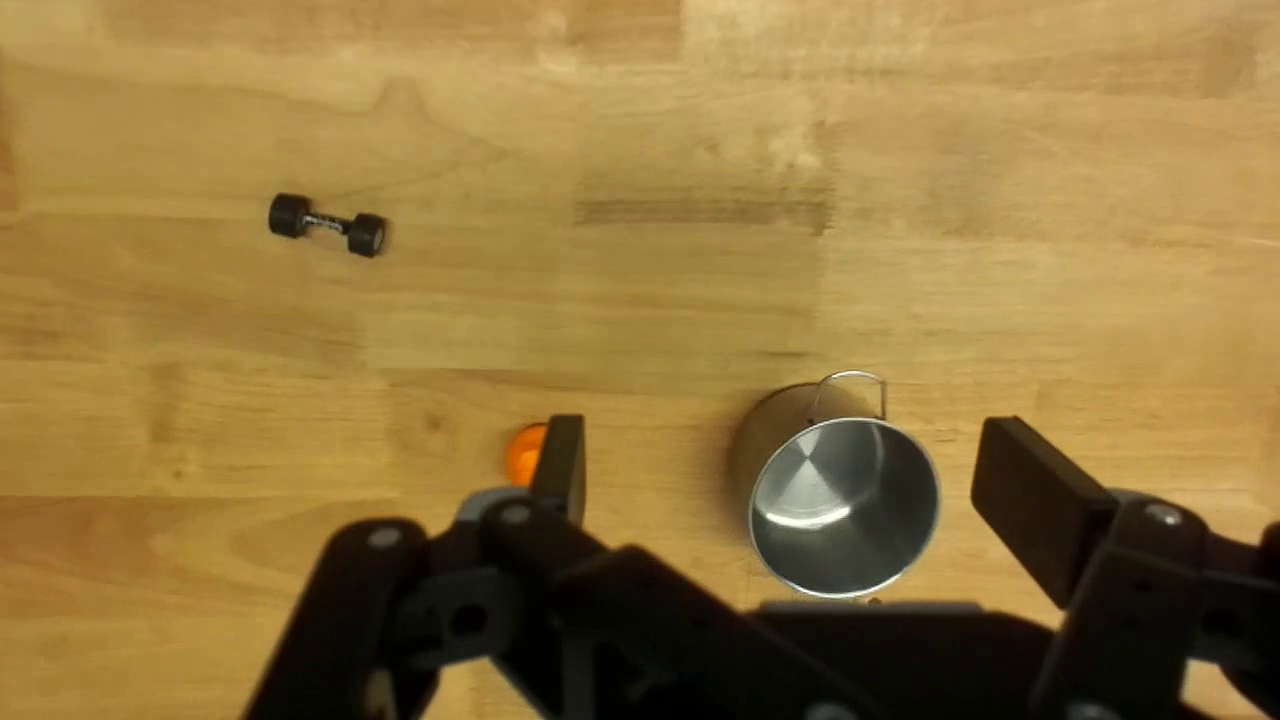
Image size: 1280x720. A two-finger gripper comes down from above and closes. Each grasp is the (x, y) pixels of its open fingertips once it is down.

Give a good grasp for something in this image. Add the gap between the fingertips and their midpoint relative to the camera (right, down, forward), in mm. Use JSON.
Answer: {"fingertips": [[244, 206], [416, 240]], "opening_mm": 85, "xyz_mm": [-156, -70, 369]}

